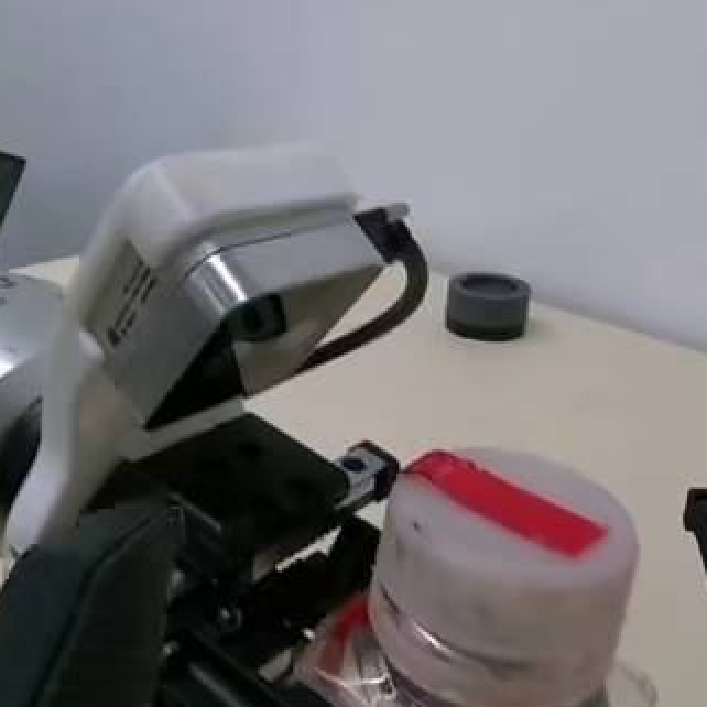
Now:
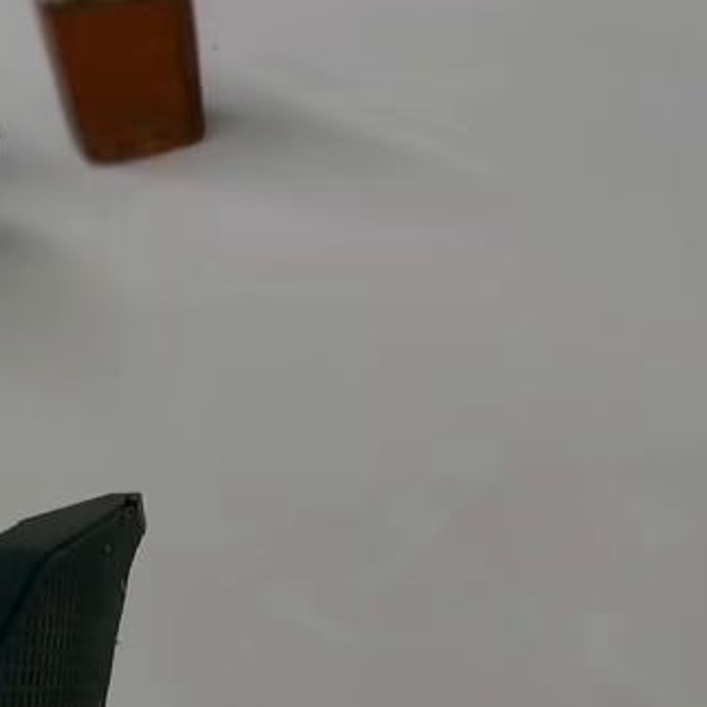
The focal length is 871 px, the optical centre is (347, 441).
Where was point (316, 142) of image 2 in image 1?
hidden
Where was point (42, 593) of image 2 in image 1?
on the gripper
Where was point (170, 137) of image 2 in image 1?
hidden
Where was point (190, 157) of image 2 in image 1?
hidden
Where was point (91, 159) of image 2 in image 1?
hidden
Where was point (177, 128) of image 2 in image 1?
hidden
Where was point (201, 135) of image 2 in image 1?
hidden
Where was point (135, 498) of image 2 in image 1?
on the gripper
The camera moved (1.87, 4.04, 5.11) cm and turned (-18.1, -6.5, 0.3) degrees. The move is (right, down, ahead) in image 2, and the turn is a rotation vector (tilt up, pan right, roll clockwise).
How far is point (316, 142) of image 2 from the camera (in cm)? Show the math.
Same point in image 1: hidden, so can't triangulate
Depth by eye ≈ 36.7 cm
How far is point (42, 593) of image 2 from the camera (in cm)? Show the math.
Same point in image 1: it moves with the camera, so can't triangulate
Depth by eye ≈ 7.2 cm
